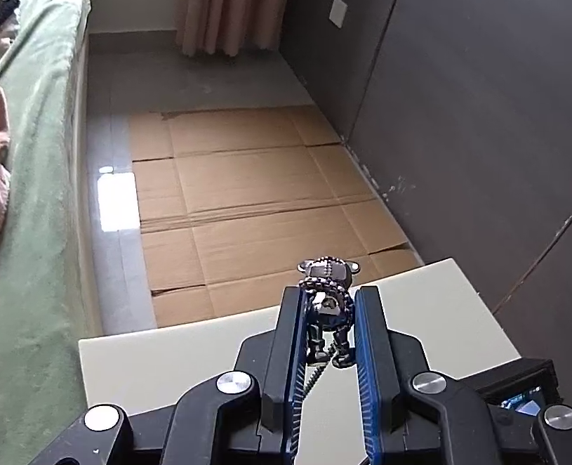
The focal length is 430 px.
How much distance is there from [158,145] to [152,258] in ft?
1.407

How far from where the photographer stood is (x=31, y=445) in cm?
29.2

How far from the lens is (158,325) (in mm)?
886

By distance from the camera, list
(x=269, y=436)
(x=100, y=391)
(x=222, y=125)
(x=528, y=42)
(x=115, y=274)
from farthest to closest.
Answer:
(x=222, y=125), (x=115, y=274), (x=528, y=42), (x=100, y=391), (x=269, y=436)

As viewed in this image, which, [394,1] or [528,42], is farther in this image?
[394,1]

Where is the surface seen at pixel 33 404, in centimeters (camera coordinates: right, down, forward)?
(-22.8, 15.8, 31.8)

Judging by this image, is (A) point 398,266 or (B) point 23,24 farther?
(A) point 398,266

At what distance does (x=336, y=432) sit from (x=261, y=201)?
0.868 m

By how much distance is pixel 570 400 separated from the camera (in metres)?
0.710

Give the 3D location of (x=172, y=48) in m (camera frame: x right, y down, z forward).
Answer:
(-0.496, -0.761, 1.667)

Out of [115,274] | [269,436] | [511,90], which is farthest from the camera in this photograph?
[115,274]

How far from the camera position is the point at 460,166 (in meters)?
0.939

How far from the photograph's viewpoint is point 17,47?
0.683 meters

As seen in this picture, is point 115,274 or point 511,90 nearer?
point 511,90

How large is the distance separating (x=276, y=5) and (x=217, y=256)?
109.4 cm

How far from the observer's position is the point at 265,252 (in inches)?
41.99

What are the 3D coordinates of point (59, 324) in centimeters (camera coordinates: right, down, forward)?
(-22.6, 9.5, 38.2)

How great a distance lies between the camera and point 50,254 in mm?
434

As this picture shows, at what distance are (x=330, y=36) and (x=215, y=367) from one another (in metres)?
1.298

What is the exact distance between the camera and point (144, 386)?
35.9 cm

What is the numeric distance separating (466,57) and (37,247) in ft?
2.963

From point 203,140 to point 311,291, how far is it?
1257 millimetres

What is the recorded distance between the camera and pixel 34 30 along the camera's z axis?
75.1 centimetres
